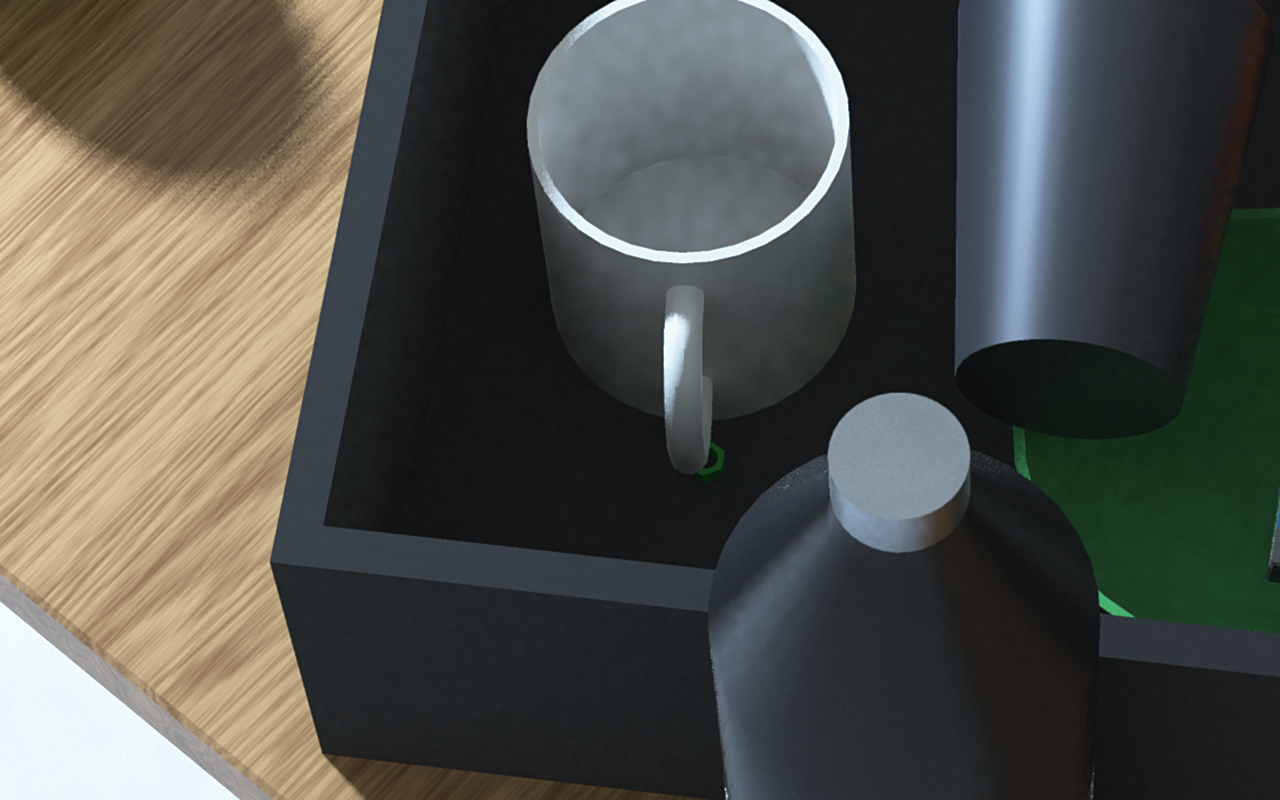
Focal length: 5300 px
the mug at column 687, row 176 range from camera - 1.5 meters.
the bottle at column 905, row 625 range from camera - 1.1 meters.
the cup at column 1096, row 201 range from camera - 1.4 meters.
